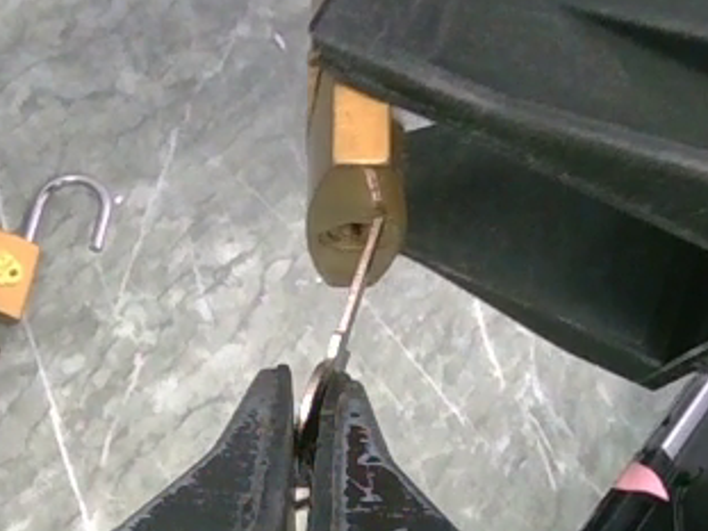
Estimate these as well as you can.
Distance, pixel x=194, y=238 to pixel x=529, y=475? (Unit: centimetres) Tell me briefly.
Approximately 19.6 cm.
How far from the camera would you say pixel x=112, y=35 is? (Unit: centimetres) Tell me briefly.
Roughly 43.4 cm from the viewpoint.
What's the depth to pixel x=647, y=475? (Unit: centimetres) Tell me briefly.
Its depth is about 51.1 cm.
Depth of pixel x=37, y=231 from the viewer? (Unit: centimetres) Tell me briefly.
Estimated at 38.2 cm.
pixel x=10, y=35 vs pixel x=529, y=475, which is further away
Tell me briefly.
Pixel x=529, y=475 is the farther one.
